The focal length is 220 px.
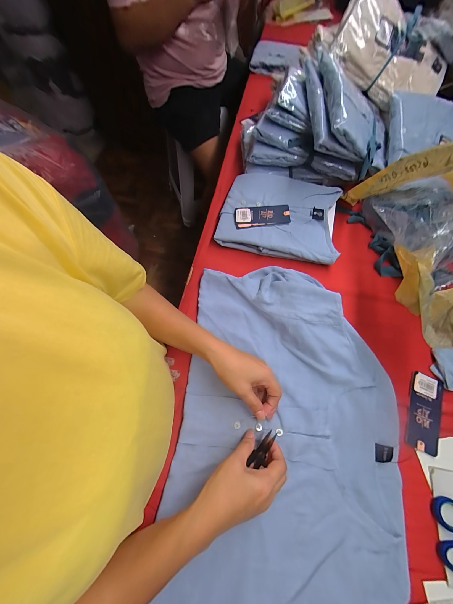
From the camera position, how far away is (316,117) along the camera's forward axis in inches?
16.71

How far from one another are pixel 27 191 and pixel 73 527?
25.1cm

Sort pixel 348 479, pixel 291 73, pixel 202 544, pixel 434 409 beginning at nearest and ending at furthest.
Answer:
pixel 202 544 < pixel 348 479 < pixel 434 409 < pixel 291 73

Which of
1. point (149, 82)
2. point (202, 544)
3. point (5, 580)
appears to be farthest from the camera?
point (149, 82)

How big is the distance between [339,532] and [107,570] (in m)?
0.286

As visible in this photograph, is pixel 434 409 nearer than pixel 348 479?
No

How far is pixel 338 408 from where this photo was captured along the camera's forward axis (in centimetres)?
35.5

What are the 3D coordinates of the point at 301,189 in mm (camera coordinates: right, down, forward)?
(176, -263, 509)

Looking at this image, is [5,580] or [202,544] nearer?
[5,580]

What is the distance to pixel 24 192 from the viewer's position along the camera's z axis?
0.172 metres

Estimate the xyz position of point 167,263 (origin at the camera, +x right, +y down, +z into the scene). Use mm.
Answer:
(-393, -256, 1442)

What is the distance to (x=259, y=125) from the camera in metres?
0.482

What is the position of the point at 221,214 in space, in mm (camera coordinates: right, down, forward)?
(-12, -200, 497)

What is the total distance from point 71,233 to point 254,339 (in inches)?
12.24

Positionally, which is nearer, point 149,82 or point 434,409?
point 434,409

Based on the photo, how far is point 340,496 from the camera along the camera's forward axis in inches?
12.25

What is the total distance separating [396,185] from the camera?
39.2 centimetres

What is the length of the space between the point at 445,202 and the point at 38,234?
504 millimetres

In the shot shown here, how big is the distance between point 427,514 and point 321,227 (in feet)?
1.642

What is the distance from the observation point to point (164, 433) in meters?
0.287

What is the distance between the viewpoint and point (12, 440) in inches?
5.11

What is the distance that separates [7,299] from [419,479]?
0.536 metres

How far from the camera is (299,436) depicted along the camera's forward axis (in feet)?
1.107
